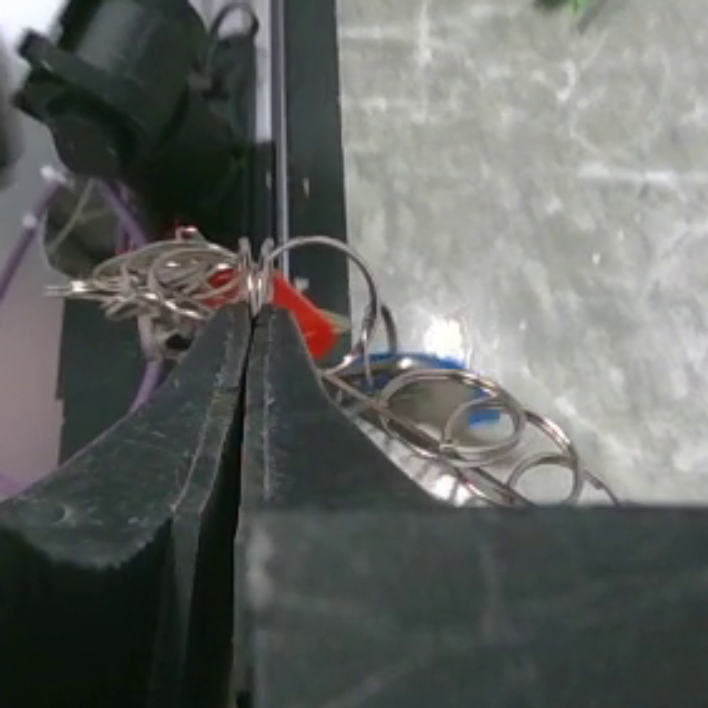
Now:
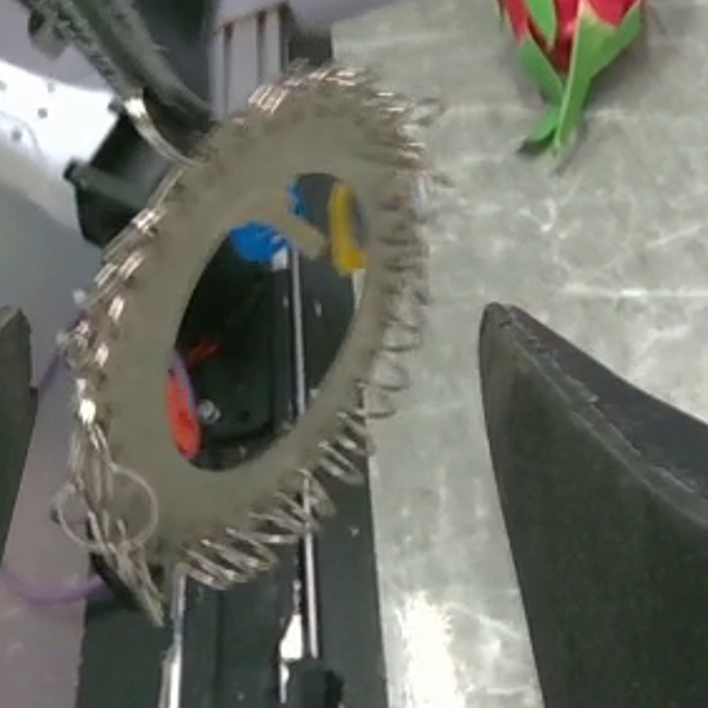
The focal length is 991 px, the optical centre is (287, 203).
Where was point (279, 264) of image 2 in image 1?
[263, 137]
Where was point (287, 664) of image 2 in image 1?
hidden
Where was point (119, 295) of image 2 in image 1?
moved
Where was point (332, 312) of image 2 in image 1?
[321, 191]
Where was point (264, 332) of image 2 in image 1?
[244, 216]
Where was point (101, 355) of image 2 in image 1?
moved
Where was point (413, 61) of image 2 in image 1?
out of view
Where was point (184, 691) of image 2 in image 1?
hidden
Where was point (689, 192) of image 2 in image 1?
out of view
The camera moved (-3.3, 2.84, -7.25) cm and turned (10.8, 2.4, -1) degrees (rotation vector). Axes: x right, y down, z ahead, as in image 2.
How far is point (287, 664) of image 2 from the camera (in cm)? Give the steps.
In image 1: hidden, so can't triangulate
Depth ≈ 45.9 cm
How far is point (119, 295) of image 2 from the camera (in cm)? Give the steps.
In image 1: it moved, so can't triangulate
Depth ≈ 21.2 cm
